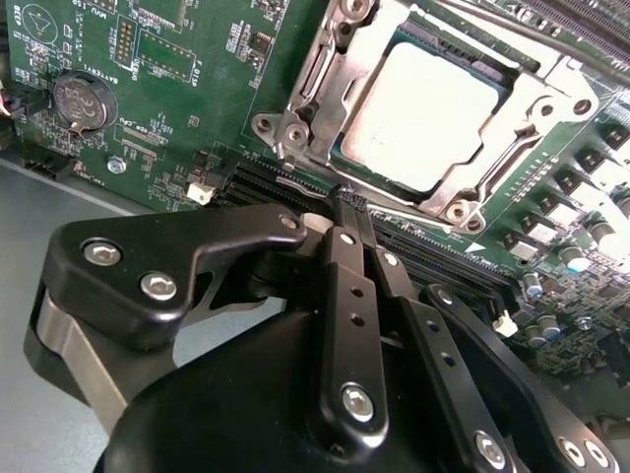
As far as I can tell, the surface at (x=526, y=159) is 0.142 metres from the camera.
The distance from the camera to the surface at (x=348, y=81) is 0.126 metres.
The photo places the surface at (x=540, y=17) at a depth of 0.113 metres.
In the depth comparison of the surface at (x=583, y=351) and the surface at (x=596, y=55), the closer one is the surface at (x=596, y=55).
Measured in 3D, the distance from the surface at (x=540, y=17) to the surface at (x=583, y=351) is 0.171 metres.
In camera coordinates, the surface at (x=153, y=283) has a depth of 0.074 metres.
